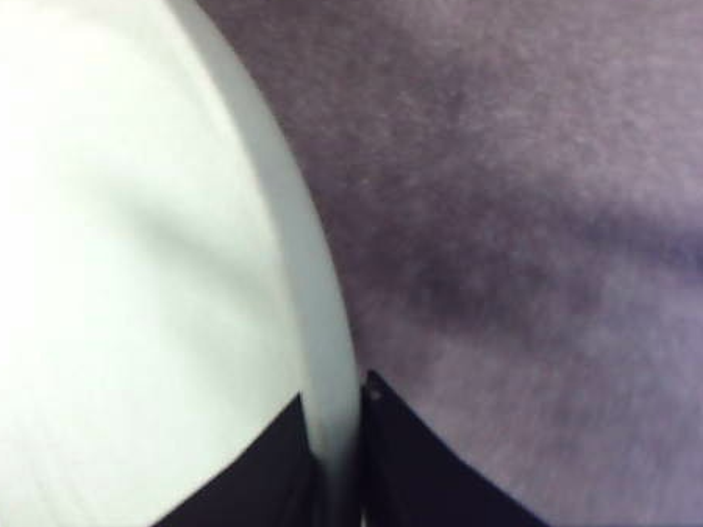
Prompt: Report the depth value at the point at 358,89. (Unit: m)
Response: Around 0.18m.

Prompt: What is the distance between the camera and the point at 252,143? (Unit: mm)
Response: Around 101mm.

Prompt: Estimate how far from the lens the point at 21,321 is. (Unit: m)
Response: Around 0.22m.

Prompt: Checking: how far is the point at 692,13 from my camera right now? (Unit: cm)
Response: Around 14cm.

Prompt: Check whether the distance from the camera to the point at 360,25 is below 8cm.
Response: Nope.

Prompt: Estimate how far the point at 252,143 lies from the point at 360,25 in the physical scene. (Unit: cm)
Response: Around 9cm.

